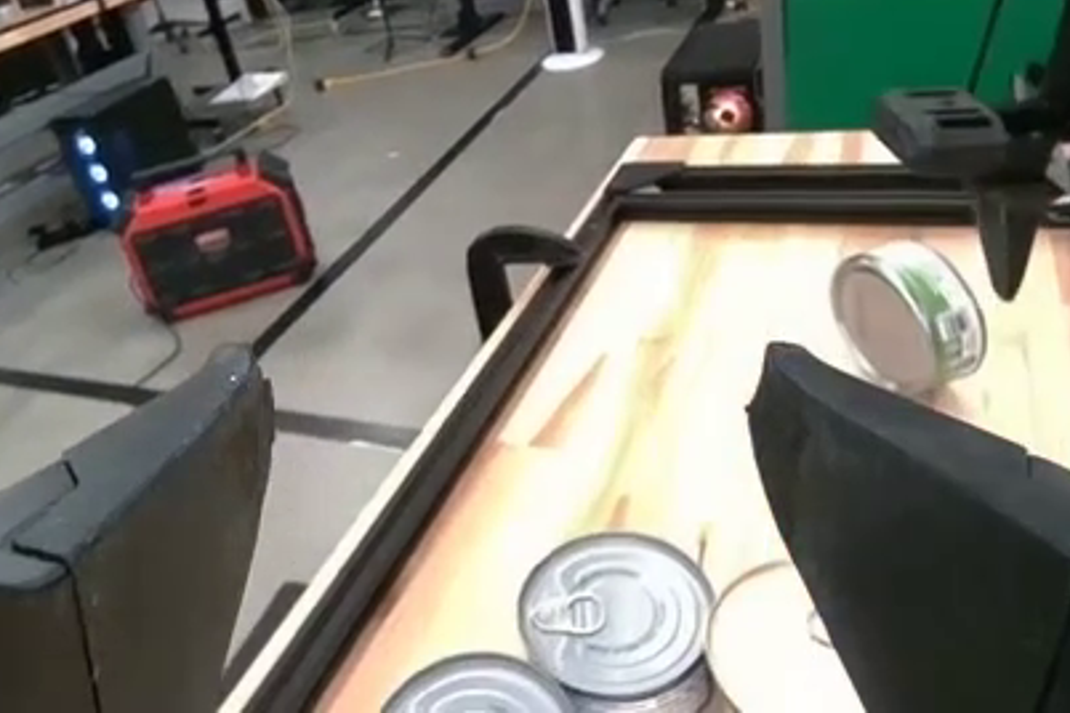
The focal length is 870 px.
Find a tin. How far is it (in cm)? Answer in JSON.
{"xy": [616, 602], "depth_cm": 38.7}
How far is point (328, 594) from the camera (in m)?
0.451
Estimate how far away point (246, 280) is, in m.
2.687
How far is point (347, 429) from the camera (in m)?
2.009
